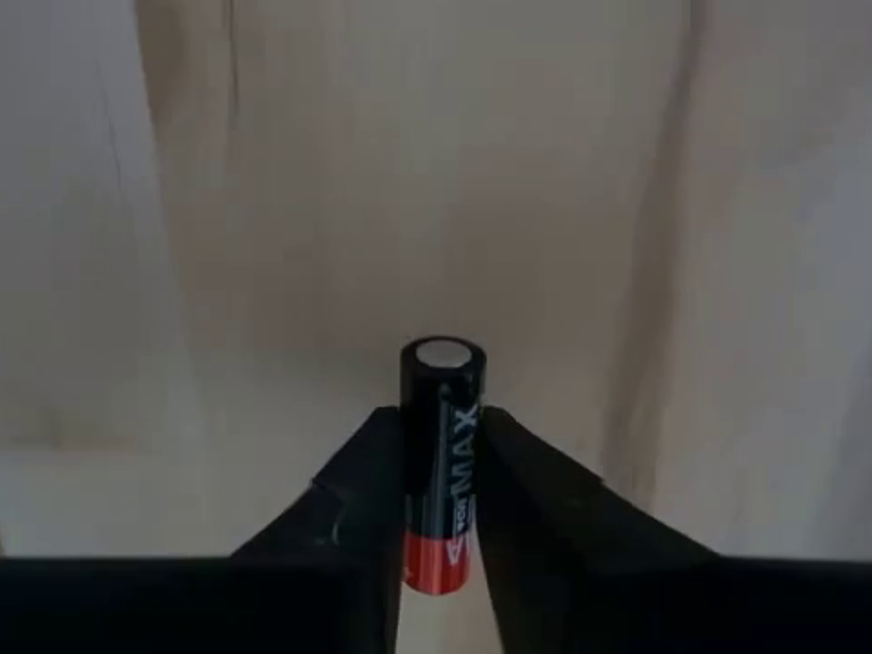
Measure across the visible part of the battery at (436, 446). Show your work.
Real size: about 4.3 cm
Endpoints: (424, 592), (445, 337)
Size in the image = sqrt((445 - 424)^2 + (592 - 337)^2) = 256 px
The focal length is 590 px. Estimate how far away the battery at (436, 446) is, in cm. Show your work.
Depth = focal length * real size / size in the image = 590 * 4.3 / 256 = 9.9 cm
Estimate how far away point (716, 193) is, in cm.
10.7
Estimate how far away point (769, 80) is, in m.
0.10
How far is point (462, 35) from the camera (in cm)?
9.5
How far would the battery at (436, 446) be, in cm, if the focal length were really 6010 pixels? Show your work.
Depth = focal length * real size / size in the image = 6010 * 4.3 / 256 = 100.9 cm
